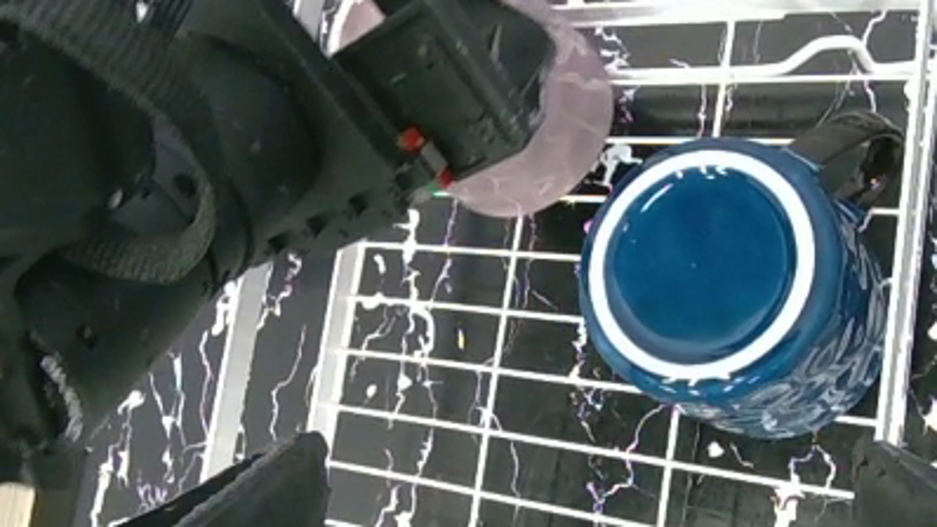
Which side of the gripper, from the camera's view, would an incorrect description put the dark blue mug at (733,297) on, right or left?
Left

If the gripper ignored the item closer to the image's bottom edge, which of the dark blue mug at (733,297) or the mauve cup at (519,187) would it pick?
The mauve cup

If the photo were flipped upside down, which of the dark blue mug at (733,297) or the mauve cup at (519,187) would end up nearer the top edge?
The dark blue mug

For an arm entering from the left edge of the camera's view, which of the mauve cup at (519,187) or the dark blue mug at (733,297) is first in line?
The mauve cup

